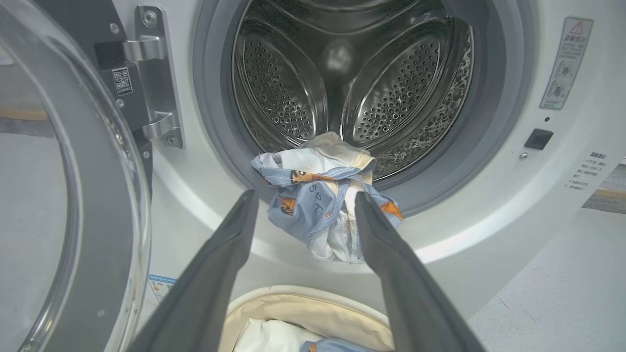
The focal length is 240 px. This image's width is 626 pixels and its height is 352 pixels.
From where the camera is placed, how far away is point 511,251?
0.331 m

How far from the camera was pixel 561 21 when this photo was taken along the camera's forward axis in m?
0.193

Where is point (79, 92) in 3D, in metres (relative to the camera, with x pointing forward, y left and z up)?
(0.153, 0.153, 0.055)

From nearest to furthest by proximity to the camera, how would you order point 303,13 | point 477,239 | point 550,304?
point 477,239, point 303,13, point 550,304

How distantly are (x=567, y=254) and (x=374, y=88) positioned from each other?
919 mm

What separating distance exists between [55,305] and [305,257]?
278 millimetres

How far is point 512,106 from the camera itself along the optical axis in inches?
9.24

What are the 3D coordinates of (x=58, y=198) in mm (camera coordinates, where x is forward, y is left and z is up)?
(158, 172, -15)

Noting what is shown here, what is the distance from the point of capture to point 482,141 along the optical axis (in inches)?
10.32

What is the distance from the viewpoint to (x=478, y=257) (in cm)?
34.2

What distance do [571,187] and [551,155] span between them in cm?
4.9

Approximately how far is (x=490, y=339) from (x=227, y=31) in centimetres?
78.1

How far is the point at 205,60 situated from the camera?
0.750 feet

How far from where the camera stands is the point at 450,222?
0.333m

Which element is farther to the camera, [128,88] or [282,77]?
[282,77]

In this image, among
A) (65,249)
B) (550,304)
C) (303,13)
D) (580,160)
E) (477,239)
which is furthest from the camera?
(550,304)

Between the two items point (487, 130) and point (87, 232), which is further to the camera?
point (487, 130)

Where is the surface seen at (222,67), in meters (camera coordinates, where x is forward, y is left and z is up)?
(0.240, 0.091, 0.108)

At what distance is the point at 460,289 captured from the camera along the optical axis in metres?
0.387

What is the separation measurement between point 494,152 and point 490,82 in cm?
7.7

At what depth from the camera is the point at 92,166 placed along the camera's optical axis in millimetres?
167

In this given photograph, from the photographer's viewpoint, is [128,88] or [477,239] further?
[477,239]

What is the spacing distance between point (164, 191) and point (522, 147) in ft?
1.393
